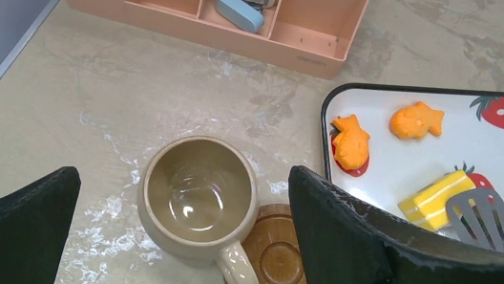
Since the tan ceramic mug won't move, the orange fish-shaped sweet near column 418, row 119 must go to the left in the image to meet it.
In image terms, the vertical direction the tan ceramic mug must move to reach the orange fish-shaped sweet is up.
